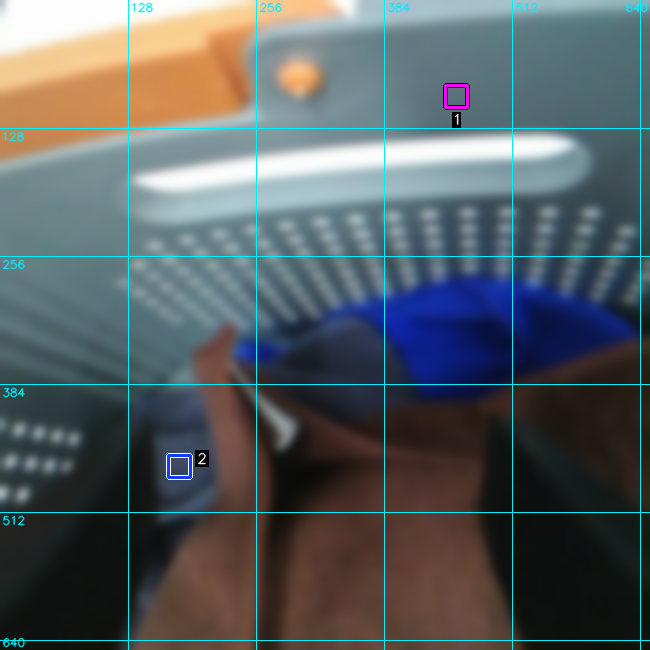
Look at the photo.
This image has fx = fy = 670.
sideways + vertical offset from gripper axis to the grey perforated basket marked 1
right by 3.0 cm, then up by 6.2 cm
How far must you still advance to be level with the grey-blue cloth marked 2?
10.1 cm
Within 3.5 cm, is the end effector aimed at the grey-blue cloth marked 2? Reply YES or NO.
NO
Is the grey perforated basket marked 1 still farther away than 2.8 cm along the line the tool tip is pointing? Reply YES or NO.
YES
